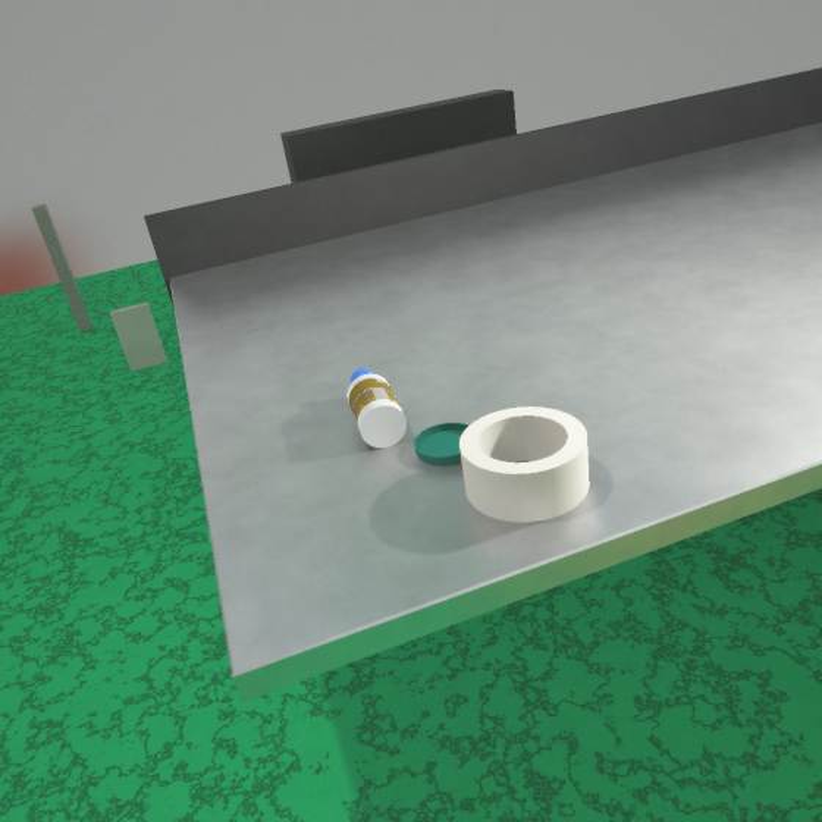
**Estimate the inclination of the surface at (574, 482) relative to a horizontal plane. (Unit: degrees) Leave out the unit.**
90

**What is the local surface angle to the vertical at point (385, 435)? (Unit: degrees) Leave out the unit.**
0

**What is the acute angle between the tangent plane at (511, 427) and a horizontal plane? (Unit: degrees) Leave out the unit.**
90

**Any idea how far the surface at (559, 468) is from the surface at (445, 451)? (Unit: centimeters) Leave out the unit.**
15.4

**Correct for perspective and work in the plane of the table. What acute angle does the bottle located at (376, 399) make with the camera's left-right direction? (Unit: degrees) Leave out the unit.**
76

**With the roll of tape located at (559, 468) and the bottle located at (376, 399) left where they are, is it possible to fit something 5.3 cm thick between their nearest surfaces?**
Yes.

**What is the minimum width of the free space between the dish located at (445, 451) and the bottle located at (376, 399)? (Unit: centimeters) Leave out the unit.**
1.4

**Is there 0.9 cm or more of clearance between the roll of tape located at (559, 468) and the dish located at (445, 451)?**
Yes.

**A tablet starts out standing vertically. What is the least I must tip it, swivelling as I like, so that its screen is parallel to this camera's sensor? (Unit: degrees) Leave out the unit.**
28

